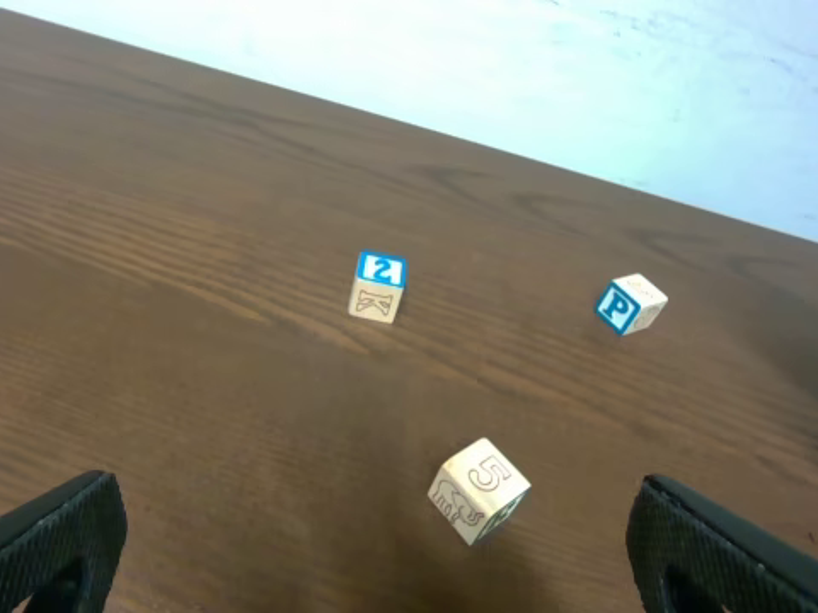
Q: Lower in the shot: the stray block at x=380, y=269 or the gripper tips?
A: The gripper tips are lower in the shot.
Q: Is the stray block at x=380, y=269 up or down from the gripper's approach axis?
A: Go down.
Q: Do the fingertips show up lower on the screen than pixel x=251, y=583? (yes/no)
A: No.
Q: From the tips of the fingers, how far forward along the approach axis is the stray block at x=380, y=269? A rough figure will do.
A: 0.24m ahead.
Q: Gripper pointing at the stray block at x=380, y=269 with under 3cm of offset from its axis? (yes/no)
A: No
